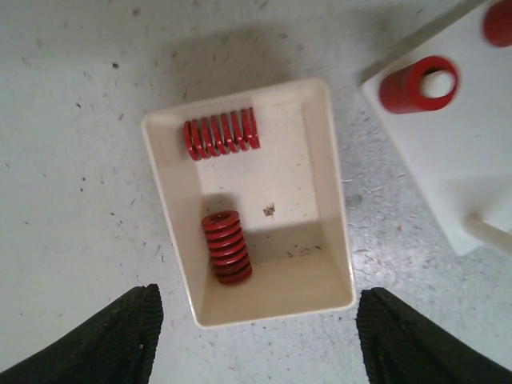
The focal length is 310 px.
1. What side-to-side motion aligns the claw with the large red spring at (221, 226)? Give it in centimeters.
left by 3.1
2. Along the line the hand is pointing, how far ahead of the fingertips does the large red spring at (221, 226) lie? Give it in centimeters. Leave out the unit.
12.7
